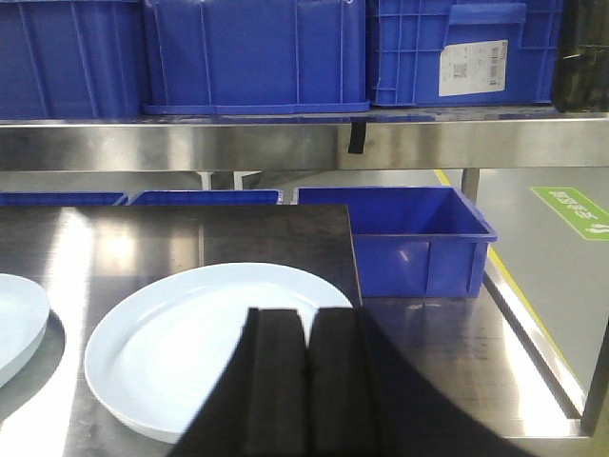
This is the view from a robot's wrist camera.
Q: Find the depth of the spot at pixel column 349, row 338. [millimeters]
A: ~104 mm
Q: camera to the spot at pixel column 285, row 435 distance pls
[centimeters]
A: ~7.7 cm
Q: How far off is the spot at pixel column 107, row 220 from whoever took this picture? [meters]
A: ~0.576 m
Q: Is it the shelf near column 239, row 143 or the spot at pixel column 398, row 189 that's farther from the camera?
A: the spot at pixel column 398, row 189
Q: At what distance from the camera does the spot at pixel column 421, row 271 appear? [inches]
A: ~46.7 in
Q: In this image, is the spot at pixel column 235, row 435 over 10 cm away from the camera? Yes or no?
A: no
